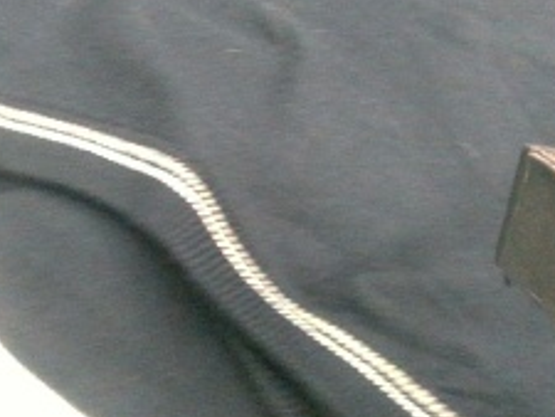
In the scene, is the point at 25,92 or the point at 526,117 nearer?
the point at 25,92

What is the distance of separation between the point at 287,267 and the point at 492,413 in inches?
2.56

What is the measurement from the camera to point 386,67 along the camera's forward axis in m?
0.23

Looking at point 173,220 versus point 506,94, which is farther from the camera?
point 506,94

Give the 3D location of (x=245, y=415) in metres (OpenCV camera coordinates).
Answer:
(-0.008, 0.053, 0.137)

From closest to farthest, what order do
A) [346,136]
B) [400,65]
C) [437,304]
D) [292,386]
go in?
[292,386]
[437,304]
[346,136]
[400,65]

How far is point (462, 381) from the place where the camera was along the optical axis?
0.495ft

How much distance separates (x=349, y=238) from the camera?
17.5 centimetres

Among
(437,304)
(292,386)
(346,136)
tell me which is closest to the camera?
(292,386)

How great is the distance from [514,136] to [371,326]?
111mm

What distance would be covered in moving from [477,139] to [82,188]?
0.489ft

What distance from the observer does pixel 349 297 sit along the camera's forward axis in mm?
161

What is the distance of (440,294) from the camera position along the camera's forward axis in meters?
0.17

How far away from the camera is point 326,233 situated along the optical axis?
17.5cm

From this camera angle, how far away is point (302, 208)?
0.18 m

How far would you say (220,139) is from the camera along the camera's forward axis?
18.9cm

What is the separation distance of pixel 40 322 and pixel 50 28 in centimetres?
11.3

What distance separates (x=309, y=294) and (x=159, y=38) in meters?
0.12

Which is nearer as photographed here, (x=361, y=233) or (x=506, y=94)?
(x=361, y=233)

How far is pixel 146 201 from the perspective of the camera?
0.539 ft

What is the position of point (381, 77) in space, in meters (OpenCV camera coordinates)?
(0.042, -0.055, 0.230)

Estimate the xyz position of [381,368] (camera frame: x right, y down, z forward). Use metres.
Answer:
(0.027, 0.042, 0.146)

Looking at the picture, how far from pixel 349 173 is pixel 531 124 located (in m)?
0.09
